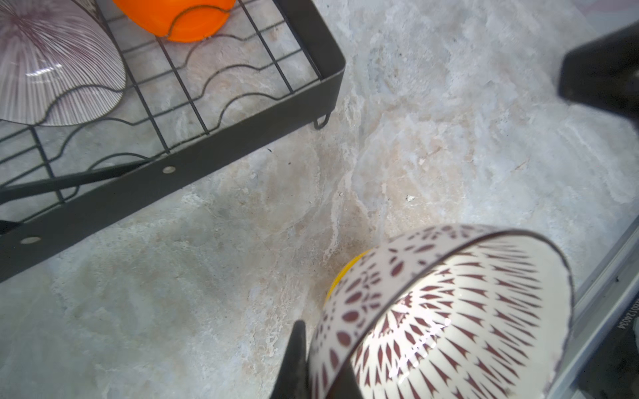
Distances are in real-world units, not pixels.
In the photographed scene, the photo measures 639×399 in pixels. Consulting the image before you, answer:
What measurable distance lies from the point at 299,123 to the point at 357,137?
75 millimetres

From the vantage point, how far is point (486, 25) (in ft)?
0.962

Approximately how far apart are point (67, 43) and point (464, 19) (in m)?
0.429

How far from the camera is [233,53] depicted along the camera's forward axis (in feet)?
0.792

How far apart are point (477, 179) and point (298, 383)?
0.278m

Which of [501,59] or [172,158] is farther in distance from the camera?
[501,59]

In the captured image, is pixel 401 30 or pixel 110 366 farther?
pixel 401 30

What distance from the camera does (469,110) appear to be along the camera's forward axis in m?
0.268

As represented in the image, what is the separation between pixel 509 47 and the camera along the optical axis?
290 mm

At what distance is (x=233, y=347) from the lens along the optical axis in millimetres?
199

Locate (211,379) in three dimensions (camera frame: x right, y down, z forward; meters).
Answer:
(-0.089, 0.142, 0.193)

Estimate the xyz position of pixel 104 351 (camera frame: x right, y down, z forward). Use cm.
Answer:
(-17.8, 11.7, 18.9)

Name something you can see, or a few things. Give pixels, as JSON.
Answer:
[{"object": "wire dish rack", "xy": [214, 155]}]

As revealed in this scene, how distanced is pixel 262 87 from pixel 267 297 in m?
0.201

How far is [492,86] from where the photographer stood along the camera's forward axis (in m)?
0.277

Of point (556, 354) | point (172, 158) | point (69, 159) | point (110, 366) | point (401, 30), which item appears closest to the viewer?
point (556, 354)

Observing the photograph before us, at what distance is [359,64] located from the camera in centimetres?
26.4

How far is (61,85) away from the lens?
0.198m
